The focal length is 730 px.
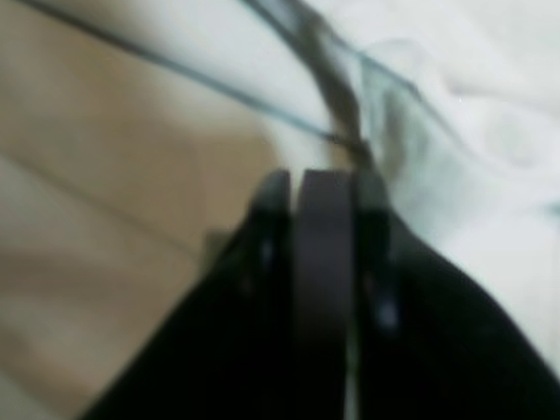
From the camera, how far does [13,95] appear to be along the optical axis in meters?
0.176

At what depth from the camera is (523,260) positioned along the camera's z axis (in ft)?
0.463

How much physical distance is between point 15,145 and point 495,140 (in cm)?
11.0

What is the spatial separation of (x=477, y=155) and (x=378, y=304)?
0.190ft

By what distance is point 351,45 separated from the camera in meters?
0.152

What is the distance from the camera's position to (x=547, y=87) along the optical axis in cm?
15.1

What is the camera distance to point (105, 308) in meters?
0.174

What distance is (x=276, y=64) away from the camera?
0.163 metres

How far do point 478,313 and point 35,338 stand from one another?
126mm

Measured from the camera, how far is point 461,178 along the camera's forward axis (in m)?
0.137

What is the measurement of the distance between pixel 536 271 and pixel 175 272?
0.267 feet

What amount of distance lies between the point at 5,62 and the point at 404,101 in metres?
0.093

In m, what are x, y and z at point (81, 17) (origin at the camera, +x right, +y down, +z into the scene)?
(-0.044, -0.042, 0.171)

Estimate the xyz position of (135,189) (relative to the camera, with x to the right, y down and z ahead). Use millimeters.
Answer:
(-33, -4, 172)

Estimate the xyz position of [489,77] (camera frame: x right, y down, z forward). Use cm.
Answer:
(4.4, -2.7, 15.2)

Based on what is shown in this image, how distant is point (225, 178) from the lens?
0.168m

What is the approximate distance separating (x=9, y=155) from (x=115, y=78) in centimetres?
3.2

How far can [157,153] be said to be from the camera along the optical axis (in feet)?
0.559
